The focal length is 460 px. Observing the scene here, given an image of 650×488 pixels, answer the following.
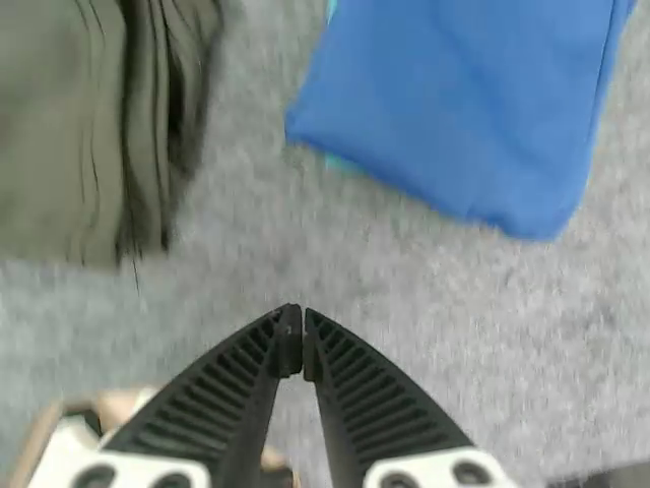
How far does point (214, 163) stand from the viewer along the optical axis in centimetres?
23.1

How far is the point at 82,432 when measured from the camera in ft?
0.73

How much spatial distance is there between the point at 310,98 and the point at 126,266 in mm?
122

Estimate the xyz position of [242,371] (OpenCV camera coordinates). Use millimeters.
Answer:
(-21, 28, 102)

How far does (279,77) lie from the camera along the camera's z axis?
23.3cm

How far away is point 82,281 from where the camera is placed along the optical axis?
0.22m

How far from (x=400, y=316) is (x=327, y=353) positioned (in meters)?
0.16

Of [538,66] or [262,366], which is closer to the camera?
[262,366]

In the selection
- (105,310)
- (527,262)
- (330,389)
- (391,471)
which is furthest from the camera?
(527,262)

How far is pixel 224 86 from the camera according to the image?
22.7 centimetres

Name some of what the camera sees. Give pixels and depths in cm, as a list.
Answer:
- olive shirt (90,122): 21.6 cm
- blue shirt (477,101): 21.3 cm

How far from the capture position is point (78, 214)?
0.22m

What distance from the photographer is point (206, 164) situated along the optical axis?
0.23 m

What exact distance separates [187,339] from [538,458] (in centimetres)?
23.5

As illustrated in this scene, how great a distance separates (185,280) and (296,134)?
9.4 centimetres

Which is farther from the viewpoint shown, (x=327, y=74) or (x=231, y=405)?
(x=327, y=74)

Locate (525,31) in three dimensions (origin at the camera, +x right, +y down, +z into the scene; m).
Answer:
(0.088, -0.099, 0.212)

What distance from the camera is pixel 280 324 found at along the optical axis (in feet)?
0.41
